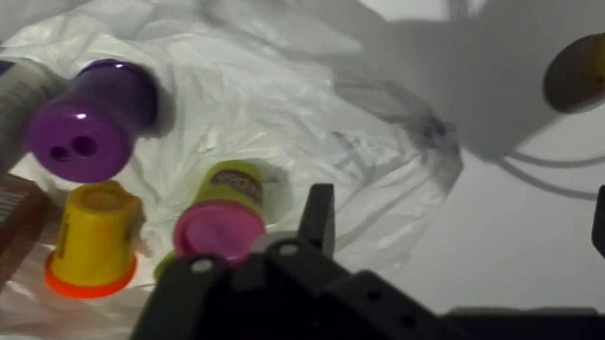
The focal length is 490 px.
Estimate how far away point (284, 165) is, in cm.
30.4
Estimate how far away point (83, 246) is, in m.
0.284
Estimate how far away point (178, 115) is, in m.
0.285
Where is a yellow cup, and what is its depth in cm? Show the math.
Position in the image: (90, 266)
Opposite edges: (80, 298), (117, 183)
Size in pixels = √((117 - 80)² + (298 - 183)²) = 121 px
True size ≈ 7.1 cm
Distance from the camera = focal length · true size / size in pixels = 490 · 7.1 / 121 = 28.8 cm
